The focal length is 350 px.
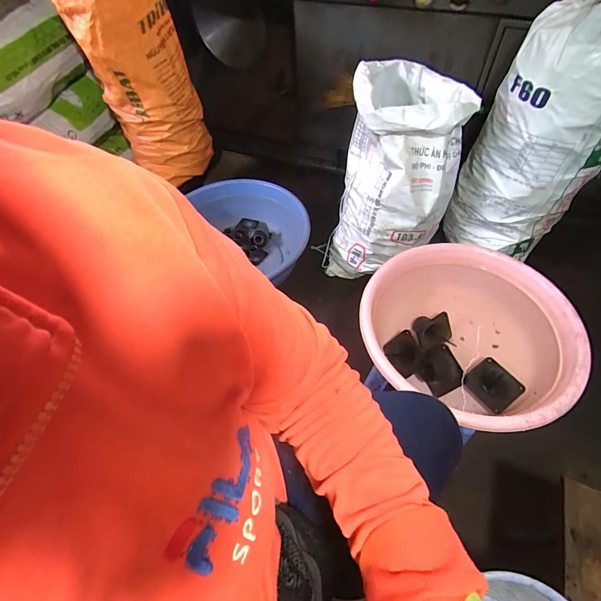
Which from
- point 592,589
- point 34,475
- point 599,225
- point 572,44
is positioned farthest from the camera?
point 599,225

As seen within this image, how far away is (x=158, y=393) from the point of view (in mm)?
161

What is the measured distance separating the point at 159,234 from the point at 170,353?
5.6 cm

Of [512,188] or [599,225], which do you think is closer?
[512,188]

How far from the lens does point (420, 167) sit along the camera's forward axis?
111.3 cm

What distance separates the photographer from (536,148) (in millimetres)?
1087

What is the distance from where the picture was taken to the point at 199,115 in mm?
1426

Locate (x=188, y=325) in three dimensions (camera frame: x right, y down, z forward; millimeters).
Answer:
(-55, 12, 172)

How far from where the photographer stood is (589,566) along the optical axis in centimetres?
56.8

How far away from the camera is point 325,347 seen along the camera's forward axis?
12.74 inches

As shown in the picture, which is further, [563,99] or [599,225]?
[599,225]

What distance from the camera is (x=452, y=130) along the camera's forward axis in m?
1.100

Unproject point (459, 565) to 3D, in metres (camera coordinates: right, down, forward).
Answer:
(0.099, 0.166, 0.220)

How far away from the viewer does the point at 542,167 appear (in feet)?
3.616

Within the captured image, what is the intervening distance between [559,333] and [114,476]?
813 mm

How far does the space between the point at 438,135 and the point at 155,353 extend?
1114mm

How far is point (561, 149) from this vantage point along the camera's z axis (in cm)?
105.2

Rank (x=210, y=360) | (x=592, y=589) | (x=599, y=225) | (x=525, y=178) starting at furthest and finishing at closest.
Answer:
(x=599, y=225) > (x=525, y=178) > (x=592, y=589) > (x=210, y=360)

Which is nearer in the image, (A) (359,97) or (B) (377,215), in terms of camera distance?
(A) (359,97)

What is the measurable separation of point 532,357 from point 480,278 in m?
0.202

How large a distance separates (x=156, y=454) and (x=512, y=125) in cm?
135.5

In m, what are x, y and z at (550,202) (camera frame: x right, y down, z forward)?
(0.852, -0.336, 1.195)

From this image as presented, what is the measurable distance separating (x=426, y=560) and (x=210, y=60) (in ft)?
7.618
